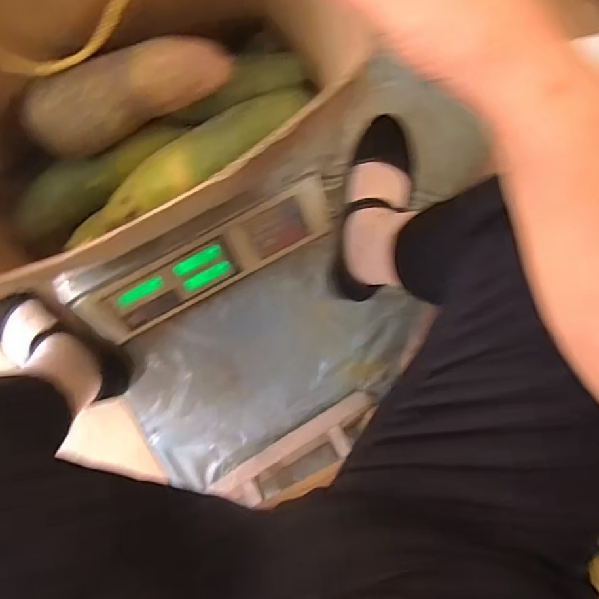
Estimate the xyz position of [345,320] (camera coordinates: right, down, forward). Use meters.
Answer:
(0.062, 0.030, 0.710)

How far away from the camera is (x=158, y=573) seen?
0.365 m

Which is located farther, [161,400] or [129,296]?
[161,400]

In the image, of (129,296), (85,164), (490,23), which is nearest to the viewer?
(490,23)

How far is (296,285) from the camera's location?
697 millimetres

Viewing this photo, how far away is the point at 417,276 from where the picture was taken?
47.2 cm

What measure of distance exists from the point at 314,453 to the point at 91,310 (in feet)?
1.178

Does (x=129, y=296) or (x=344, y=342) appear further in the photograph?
(x=344, y=342)

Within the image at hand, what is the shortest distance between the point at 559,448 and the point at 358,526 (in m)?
0.147

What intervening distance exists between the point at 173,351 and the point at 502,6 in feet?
1.909

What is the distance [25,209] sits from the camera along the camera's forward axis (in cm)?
47.9

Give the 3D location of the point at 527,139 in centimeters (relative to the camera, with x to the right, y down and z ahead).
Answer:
(9.8, -6.9, 22.7)

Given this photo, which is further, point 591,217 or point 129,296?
point 129,296

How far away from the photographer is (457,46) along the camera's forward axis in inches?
8.42

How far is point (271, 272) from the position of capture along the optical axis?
0.692 metres

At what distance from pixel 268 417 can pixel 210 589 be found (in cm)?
34.4

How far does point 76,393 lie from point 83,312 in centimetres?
10.1

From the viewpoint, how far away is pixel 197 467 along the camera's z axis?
71.0 centimetres

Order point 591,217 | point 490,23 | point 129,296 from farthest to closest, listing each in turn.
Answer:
point 129,296
point 591,217
point 490,23

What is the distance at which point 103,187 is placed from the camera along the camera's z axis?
488mm

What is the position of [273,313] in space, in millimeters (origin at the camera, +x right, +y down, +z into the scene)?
(-40, 21, 697)

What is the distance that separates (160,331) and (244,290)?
13.0cm

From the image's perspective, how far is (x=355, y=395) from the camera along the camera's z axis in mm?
713
